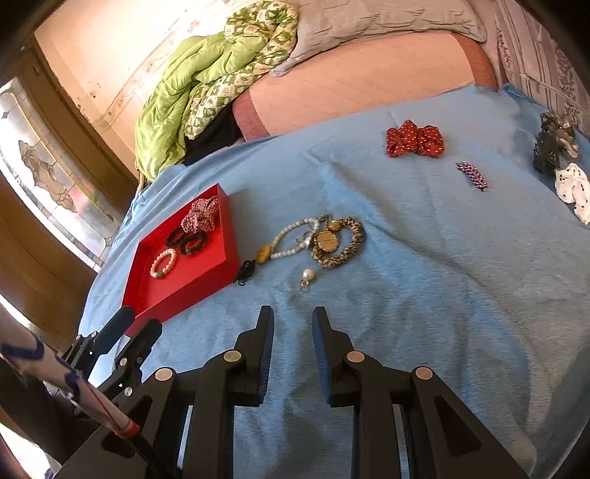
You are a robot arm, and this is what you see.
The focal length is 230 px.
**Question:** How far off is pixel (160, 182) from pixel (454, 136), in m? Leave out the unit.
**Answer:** 0.859

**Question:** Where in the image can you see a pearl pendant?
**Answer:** (308, 275)

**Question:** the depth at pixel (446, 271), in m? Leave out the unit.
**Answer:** 0.157

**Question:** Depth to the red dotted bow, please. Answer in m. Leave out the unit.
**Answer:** 0.250

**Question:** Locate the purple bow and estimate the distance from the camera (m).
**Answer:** Not in view

